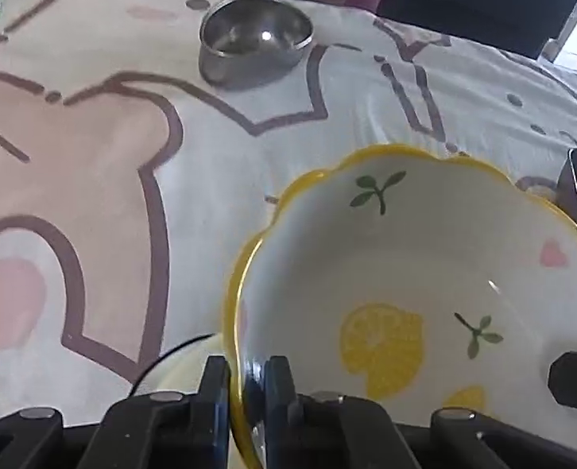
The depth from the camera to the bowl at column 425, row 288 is 20.0 centimeters.
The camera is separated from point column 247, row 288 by 15.6 centimeters.
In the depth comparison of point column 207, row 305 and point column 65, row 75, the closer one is point column 207, row 305.
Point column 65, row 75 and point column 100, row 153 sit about 9.5 centimeters from each other.
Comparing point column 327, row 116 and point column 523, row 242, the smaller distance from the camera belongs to point column 523, row 242.
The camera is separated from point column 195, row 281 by 36.4 centimeters.
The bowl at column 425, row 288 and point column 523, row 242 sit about 4.0 centimeters from each other.
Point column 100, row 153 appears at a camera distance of 40.8 centimeters.
